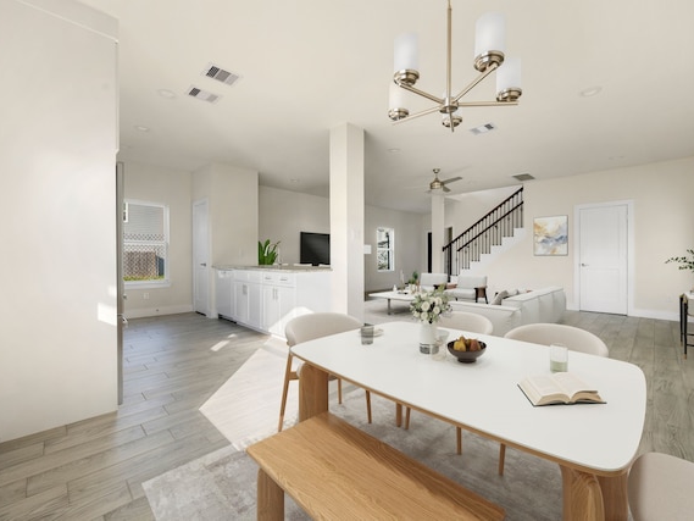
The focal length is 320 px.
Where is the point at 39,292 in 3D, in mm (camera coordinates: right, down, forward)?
(-1993, 206, 2155)

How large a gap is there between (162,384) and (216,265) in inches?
127

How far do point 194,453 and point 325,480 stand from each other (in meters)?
1.24

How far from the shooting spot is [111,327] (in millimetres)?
2406

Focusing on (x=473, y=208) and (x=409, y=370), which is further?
(x=473, y=208)

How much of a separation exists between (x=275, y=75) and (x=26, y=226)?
7.25ft

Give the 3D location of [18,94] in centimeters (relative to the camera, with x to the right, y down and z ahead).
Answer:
(-206, -104, 209)

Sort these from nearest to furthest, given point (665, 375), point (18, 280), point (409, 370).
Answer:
point (409, 370), point (18, 280), point (665, 375)

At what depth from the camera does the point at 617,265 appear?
6.07 m

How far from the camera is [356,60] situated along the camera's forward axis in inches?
107

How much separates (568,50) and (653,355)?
3.43m

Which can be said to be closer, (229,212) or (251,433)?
(251,433)

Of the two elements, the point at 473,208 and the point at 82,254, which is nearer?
the point at 82,254

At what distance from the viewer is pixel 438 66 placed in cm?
276

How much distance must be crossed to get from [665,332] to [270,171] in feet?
22.9

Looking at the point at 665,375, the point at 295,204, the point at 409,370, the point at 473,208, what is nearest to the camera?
the point at 409,370

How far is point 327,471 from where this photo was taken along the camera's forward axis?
3.66 feet

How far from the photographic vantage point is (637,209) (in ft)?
19.2

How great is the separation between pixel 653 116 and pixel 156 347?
661 cm

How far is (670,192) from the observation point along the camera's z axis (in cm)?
554

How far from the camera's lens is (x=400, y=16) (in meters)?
2.21

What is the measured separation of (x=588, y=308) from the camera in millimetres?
6381

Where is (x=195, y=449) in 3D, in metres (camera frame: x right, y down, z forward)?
(-0.90, 1.12, 1.95)
